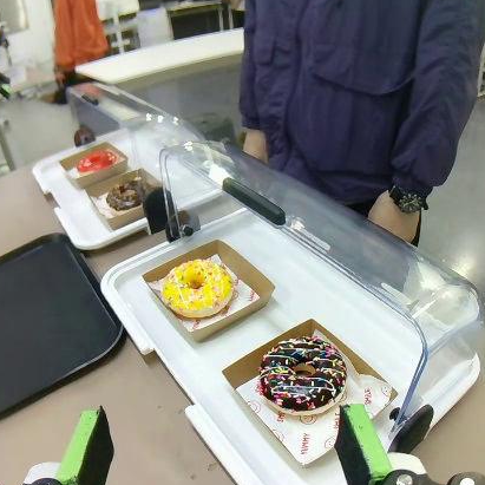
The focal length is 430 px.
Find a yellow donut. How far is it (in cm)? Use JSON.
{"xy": [198, 287], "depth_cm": 55.9}
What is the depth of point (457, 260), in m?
1.85
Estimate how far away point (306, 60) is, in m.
0.67
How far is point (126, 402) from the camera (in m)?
0.47
